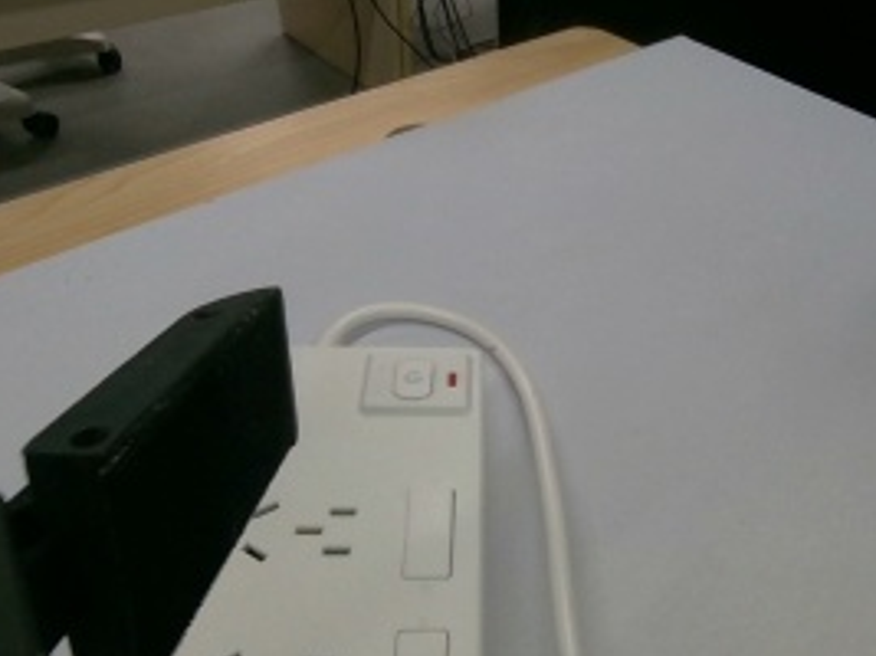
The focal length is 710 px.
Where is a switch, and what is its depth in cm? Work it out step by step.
Location: (428, 562)
Edges: (427, 579), (431, 487)
Size in pixels = sqrt((431 - 427)**2 + (579 - 487)**2) = 92 px
True size ~ 2.8 cm
Depth = focal length * true size / size in pixels = 710 * 2.8 / 92 = 21.6 cm
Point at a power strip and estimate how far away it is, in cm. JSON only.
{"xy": [346, 592], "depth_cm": 19.6}
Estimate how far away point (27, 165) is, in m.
1.456
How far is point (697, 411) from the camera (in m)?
0.285
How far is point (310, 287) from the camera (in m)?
0.327
